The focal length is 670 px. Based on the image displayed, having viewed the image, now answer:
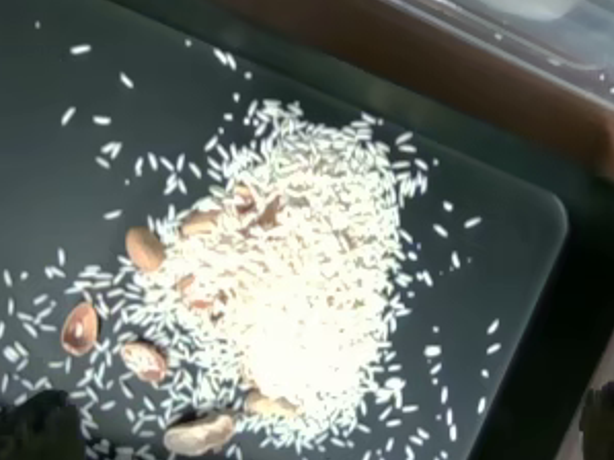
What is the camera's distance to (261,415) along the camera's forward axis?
27.0cm

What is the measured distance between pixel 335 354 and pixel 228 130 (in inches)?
3.83

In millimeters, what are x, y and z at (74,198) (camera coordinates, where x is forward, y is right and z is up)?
(251, -86, 12)

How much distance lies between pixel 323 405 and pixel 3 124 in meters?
0.163

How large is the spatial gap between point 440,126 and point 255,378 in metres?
0.122

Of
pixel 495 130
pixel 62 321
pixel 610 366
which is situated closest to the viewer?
pixel 495 130

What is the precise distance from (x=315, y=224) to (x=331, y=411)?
76mm

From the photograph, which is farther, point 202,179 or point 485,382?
point 485,382

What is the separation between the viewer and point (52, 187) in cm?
25.0

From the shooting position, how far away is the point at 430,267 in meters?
0.267

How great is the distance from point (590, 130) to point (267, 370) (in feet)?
0.530

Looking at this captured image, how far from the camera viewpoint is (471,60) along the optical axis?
0.843 ft

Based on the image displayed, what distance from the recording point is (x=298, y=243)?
26.0 centimetres

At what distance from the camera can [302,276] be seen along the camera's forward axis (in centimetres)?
26.2

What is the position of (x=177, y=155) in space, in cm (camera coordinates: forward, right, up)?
(25.1, -4.8, 2.8)

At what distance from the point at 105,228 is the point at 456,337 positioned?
0.145 m

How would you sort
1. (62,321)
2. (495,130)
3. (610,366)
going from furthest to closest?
(610,366) → (62,321) → (495,130)

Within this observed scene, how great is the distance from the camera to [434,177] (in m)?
0.261

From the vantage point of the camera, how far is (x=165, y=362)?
0.263 metres

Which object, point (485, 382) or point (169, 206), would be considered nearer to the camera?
point (169, 206)

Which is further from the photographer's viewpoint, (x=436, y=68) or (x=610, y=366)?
(x=610, y=366)

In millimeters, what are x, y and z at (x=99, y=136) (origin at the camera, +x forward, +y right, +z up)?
(248, -77, 35)

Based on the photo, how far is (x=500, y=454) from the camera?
0.276m
